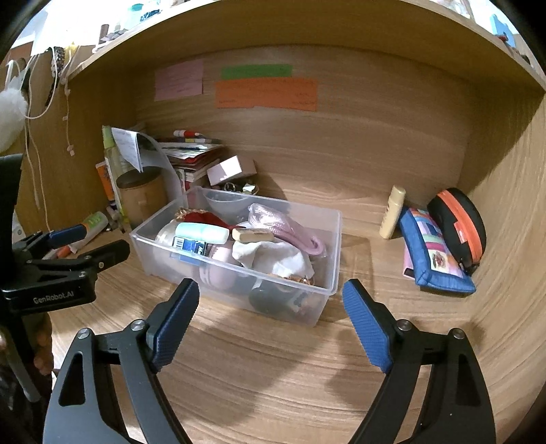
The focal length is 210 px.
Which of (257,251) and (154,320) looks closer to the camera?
(154,320)

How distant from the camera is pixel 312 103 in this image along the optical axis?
0.327 m

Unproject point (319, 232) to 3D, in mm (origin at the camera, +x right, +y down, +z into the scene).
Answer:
(79, 9, 325)

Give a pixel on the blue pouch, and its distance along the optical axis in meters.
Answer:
(433, 252), 0.233 meters

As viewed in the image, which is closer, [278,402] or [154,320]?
[154,320]

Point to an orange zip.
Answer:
[457, 225]

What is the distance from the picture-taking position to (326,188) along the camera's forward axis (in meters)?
0.405

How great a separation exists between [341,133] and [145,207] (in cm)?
35.9

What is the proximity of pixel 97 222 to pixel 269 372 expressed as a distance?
0.432 m

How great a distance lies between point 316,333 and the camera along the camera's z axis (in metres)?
0.213

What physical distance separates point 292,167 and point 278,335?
30.8cm

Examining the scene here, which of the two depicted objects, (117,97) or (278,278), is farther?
(117,97)

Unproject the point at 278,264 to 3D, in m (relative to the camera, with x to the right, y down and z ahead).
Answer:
(0.009, 0.039, 0.220)

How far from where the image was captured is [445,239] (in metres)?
0.243

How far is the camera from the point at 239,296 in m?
0.227

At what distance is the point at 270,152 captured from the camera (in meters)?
0.401

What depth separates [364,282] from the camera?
27.8 cm

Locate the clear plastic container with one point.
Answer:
[327,239]

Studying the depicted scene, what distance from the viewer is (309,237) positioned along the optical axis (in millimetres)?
283

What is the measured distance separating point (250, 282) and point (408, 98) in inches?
15.40
